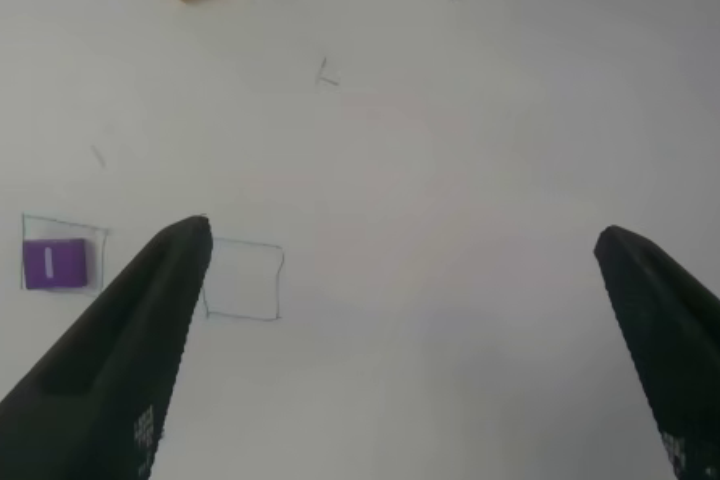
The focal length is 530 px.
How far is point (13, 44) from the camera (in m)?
0.311
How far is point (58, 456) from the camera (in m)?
0.067
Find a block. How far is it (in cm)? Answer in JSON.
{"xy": [52, 256], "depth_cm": 30.7}
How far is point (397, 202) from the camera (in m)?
0.333
